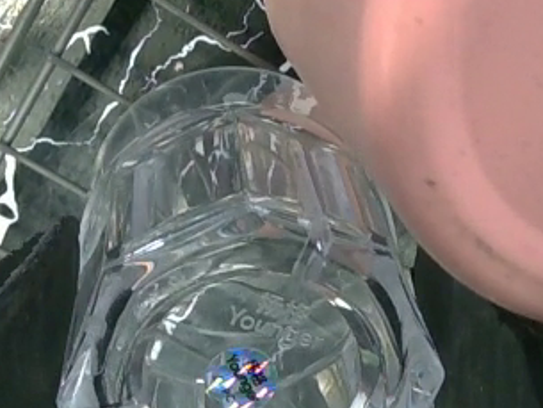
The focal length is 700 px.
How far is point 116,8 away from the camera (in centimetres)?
21.0

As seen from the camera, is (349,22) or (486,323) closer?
(349,22)

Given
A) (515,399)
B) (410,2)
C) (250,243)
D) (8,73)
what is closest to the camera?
(410,2)

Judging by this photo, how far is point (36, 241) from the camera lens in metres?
0.130

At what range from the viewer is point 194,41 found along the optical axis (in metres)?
0.213

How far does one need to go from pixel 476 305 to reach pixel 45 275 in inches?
2.80

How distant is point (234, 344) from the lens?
0.129 meters

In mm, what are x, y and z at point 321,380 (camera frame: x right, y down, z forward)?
(9, 33, 133)

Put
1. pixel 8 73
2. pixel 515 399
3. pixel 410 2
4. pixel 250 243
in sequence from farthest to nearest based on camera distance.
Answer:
1. pixel 8 73
2. pixel 250 243
3. pixel 515 399
4. pixel 410 2

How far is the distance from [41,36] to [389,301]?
14.1 centimetres

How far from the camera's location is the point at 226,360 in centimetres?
13.0

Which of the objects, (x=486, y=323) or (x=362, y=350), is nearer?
(x=486, y=323)

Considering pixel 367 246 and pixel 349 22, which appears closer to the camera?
pixel 349 22

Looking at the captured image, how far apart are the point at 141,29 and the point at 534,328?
0.158 m

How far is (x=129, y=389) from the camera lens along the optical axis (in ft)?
0.427

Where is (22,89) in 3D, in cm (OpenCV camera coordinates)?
(-7.9, -3.6, 21.8)

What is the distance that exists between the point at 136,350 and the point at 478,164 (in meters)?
0.081

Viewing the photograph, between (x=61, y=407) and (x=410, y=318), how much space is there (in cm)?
6.6

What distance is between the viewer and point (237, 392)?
0.132 m

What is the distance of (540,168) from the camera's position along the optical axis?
0.068m

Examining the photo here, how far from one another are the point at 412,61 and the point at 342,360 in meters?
0.081

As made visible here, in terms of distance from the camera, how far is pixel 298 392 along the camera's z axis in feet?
0.437

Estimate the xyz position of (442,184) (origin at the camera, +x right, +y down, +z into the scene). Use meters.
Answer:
(0.017, -0.002, 0.069)
